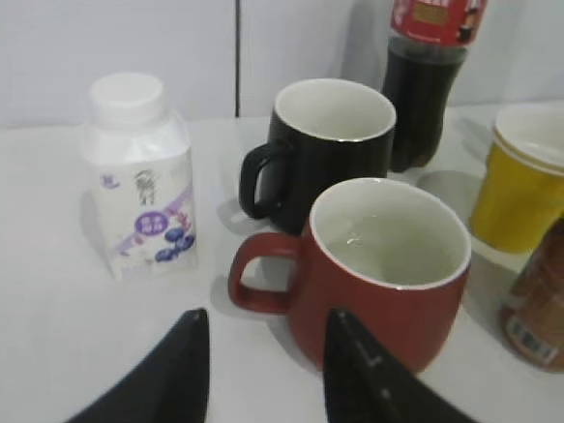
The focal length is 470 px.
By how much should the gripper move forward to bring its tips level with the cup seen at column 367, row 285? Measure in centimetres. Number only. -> 8.1
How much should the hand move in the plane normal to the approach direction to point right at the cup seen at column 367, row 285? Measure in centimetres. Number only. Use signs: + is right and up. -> 4.6, -2.9
